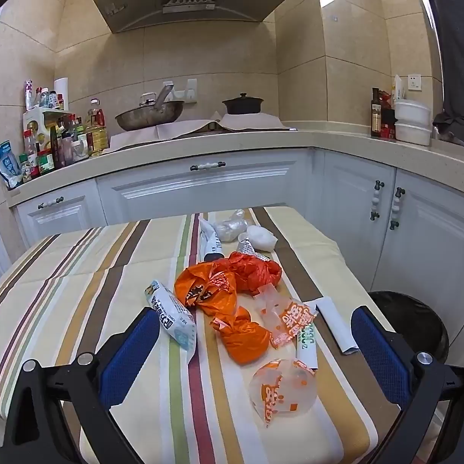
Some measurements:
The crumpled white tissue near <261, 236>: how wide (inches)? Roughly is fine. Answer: 2 inches
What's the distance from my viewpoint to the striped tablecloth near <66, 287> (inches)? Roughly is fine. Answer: 12 inches
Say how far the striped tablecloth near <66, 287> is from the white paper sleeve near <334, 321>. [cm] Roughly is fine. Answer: 42 centimetres
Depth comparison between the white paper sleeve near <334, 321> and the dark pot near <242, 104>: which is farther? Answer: The dark pot
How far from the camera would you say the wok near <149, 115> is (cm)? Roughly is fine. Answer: 74 centimetres
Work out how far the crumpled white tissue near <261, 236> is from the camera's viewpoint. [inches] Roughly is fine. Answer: 15 inches
